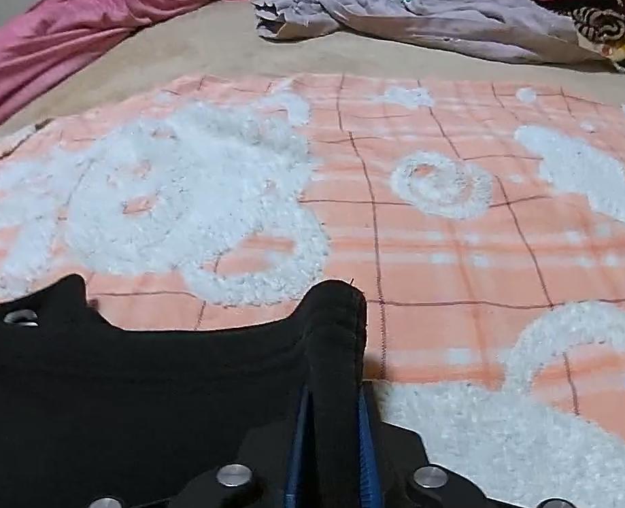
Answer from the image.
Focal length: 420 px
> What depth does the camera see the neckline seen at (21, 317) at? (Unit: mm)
The camera is 162 millimetres from the neckline seen at (21, 317).
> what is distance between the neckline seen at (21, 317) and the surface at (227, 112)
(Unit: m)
0.249 metres or so.
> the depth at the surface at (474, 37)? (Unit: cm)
50.7 centimetres, roughly.
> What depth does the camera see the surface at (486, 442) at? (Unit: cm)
About 12.6 centimetres from the camera.
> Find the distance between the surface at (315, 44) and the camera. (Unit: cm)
It's about 56.4 centimetres away.
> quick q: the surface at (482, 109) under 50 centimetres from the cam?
Yes
